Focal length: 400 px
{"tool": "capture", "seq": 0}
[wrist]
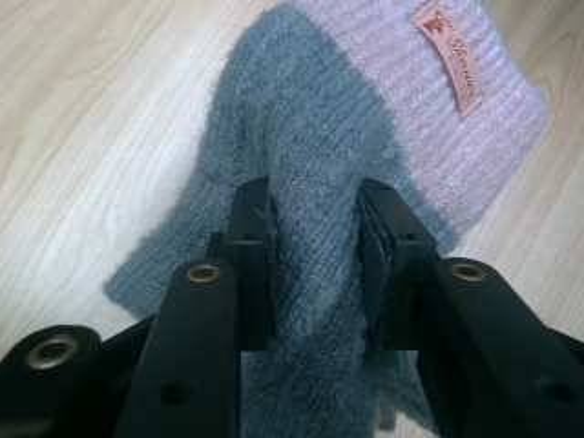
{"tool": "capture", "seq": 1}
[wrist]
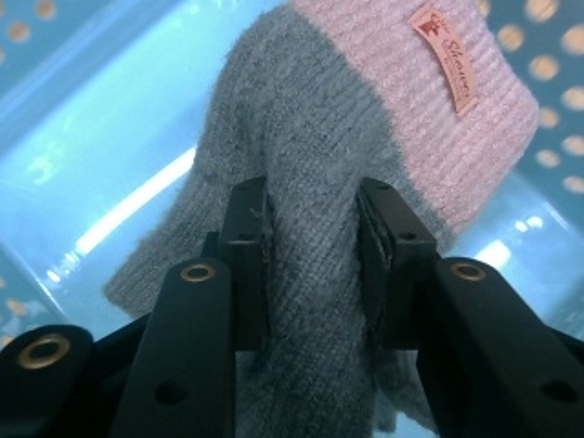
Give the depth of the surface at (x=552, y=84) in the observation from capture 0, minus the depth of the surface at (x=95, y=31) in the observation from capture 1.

4.5cm

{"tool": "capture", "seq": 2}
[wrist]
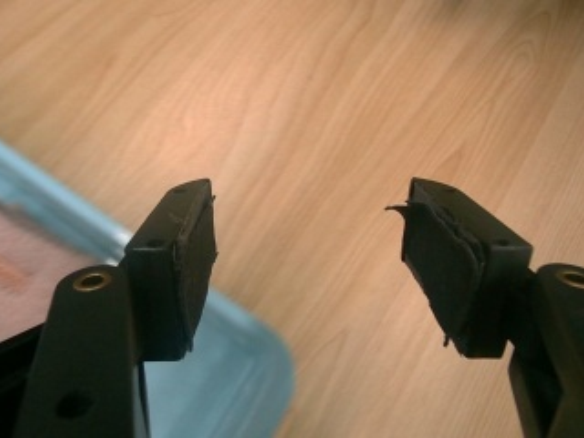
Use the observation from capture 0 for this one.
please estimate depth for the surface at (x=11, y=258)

20.7cm

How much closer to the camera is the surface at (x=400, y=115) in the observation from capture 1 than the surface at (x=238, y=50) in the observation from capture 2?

17.0cm

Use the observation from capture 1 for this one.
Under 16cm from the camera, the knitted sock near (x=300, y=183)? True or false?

True

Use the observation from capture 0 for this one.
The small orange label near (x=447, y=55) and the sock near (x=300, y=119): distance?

6.6cm

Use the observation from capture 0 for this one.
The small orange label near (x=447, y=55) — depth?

13.6cm

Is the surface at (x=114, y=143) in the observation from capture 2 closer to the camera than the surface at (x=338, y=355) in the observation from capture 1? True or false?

False

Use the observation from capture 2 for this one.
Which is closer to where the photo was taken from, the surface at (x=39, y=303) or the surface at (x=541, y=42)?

The surface at (x=39, y=303)

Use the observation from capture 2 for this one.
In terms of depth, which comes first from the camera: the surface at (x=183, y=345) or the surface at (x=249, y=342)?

The surface at (x=183, y=345)

